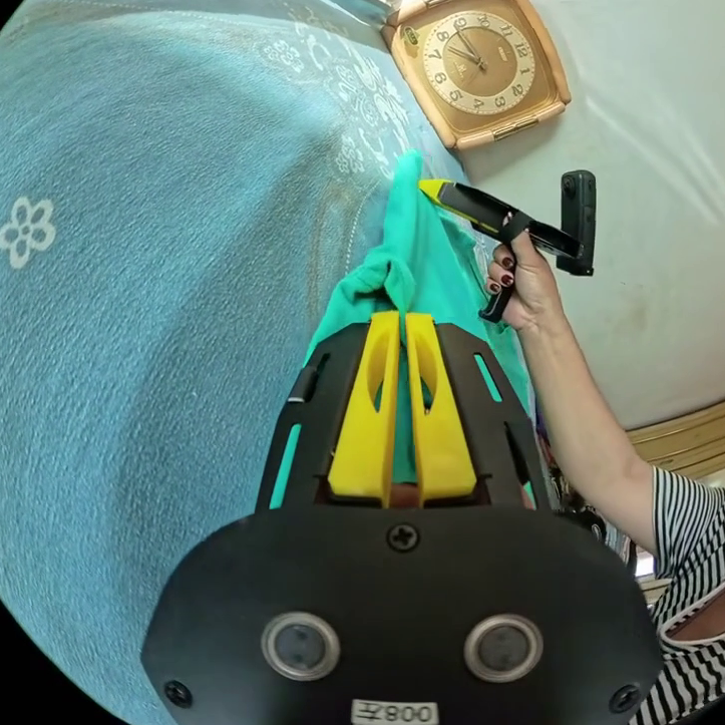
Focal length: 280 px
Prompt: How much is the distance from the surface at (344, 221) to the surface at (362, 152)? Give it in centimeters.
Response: 11.8 centimeters

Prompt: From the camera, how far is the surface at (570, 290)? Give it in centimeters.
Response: 91.0 centimeters

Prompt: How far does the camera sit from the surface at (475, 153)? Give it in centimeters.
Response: 65.5 centimeters

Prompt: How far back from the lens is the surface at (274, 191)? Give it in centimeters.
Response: 15.1 centimeters

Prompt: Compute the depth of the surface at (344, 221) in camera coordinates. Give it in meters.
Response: 0.212 meters

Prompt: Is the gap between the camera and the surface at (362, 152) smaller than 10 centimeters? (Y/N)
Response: N

